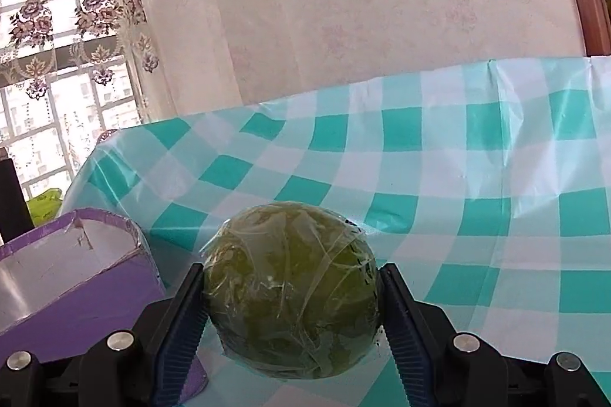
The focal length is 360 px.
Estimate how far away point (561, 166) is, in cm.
31.3
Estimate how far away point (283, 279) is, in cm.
9.5
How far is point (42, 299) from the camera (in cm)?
34.6
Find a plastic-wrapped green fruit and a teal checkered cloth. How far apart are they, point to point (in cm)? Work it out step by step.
Plastic-wrapped green fruit: pixel (290, 273), depth: about 9.6 cm
Teal checkered cloth: pixel (580, 207), depth: about 28.7 cm
Offset across the image: about 29.5 cm
Depth offset = 28.7 - 9.6 = 19.1 cm
Distance = sqrt(offset across the image^2 + depth offset^2) = sqrt(29.5^2 + 19.1^2) = 35.1 cm
